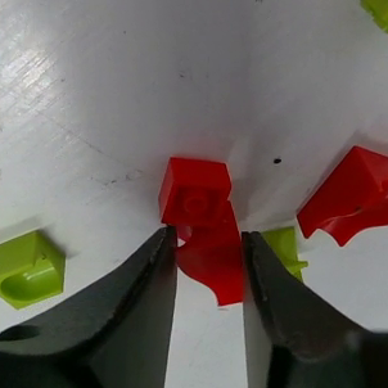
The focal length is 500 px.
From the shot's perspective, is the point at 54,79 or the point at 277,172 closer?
the point at 54,79

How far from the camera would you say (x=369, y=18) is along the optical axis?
0.376 ft

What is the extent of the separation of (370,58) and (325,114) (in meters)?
0.019

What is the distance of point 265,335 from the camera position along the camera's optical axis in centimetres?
7.3

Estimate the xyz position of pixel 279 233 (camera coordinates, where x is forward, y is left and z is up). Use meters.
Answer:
(0.164, -0.028, -0.013)

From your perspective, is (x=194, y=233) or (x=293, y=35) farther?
(x=194, y=233)

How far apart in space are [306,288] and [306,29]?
6.0 centimetres

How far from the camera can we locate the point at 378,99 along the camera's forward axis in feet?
0.433

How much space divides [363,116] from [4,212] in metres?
0.103

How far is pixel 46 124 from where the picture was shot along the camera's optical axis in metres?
0.125

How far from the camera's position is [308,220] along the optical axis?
15.6 cm

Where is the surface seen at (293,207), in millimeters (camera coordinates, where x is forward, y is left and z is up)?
(158, -32, -4)

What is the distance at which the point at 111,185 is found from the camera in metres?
0.142

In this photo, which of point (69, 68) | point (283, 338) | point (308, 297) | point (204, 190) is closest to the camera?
point (283, 338)

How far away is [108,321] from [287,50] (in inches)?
2.95

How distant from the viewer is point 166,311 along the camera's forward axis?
128 mm

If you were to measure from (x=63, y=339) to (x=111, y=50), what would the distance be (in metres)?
0.067

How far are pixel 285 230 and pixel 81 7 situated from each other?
9.4 centimetres

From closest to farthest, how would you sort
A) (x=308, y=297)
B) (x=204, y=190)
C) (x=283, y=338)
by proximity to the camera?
(x=283, y=338), (x=308, y=297), (x=204, y=190)

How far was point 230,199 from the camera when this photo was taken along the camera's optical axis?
15.1 centimetres

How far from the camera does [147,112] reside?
0.413 feet

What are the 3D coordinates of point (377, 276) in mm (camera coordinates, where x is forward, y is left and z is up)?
(193, -72, -32)

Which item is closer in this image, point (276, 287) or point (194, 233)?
point (276, 287)
